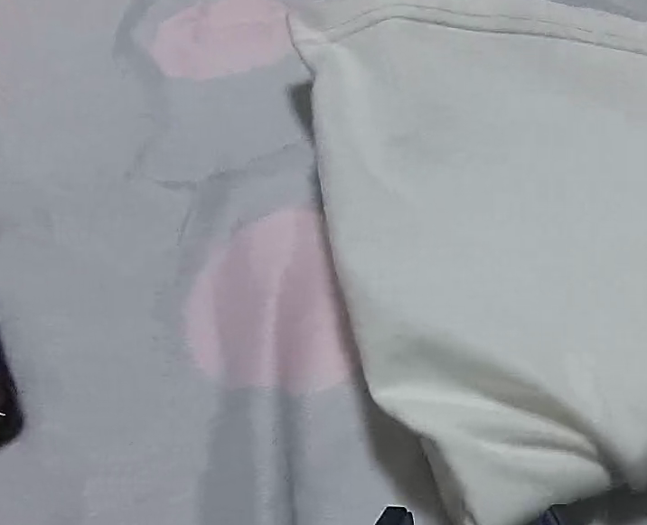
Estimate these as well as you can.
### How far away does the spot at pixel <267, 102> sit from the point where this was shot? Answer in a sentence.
It's about 27.8 cm away.

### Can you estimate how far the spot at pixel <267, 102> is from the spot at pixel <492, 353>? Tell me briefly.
Straight line: 15.7 cm.

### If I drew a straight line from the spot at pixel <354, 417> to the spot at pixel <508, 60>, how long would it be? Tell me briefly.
Straight line: 14.5 cm.

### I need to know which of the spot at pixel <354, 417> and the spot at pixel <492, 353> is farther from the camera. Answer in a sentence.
The spot at pixel <354, 417> is the more distant one.

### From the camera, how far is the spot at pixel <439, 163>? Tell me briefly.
Roughly 21.2 cm from the viewpoint.

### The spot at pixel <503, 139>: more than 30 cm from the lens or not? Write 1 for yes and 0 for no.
0

